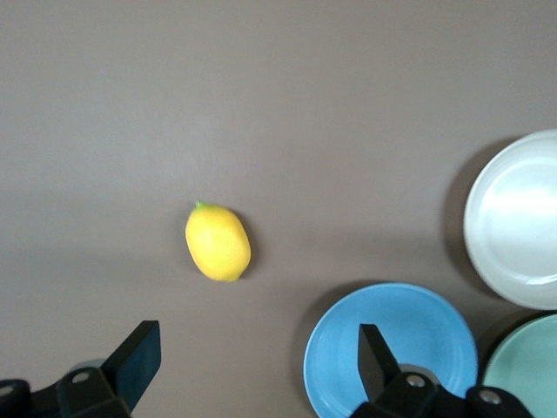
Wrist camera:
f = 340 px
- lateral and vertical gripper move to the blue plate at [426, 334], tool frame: right: 18.4cm and down: 10.4cm
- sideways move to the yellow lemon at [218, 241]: left: 5.4cm
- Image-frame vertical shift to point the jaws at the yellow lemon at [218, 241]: up
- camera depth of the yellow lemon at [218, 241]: 34.0cm
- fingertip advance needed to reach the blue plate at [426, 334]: 22.8cm
